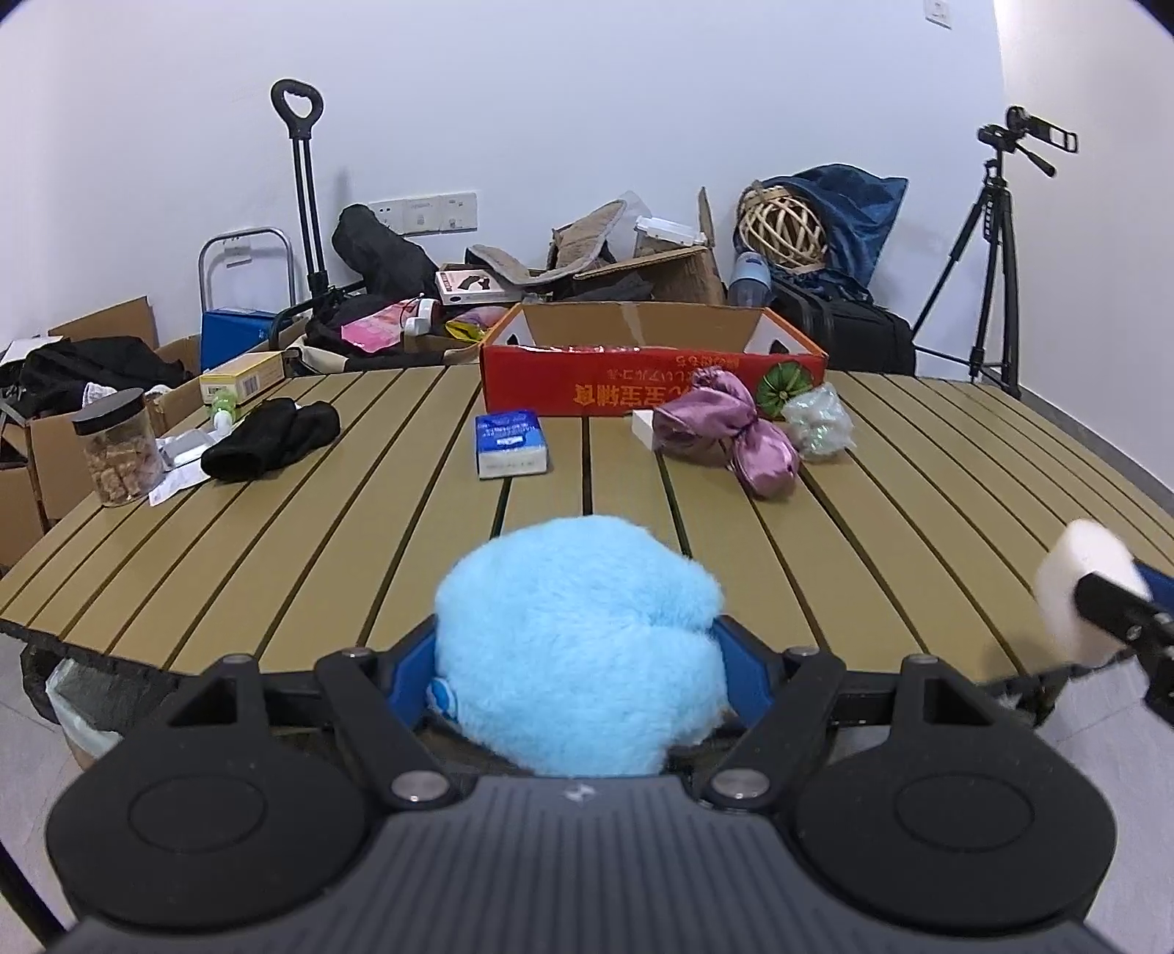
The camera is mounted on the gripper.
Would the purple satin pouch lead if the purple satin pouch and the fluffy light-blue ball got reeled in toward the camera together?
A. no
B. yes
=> A
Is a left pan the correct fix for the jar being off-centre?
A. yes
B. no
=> A
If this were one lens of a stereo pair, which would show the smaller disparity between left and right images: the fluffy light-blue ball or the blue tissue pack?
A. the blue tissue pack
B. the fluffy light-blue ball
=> A
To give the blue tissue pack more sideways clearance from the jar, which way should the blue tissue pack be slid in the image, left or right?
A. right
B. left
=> A
